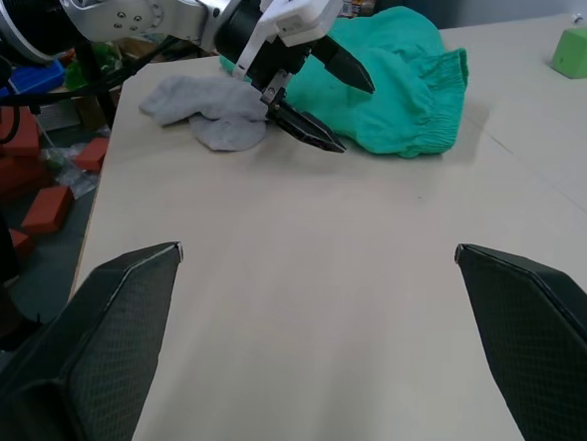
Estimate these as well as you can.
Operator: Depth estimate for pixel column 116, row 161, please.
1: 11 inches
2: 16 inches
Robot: 2: 16 inches
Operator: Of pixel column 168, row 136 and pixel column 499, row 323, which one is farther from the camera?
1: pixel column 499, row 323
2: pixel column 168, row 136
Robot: 2: pixel column 168, row 136
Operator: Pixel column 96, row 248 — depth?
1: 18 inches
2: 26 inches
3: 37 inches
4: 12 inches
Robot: 4: 12 inches
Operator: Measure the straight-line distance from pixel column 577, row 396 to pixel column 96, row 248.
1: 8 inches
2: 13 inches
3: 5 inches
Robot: 2: 13 inches
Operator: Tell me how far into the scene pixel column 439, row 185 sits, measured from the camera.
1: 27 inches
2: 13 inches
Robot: 2: 13 inches
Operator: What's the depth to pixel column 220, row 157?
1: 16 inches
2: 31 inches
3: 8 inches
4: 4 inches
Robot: 1: 16 inches
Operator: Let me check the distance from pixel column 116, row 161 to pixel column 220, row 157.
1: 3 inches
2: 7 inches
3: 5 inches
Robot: 3: 5 inches
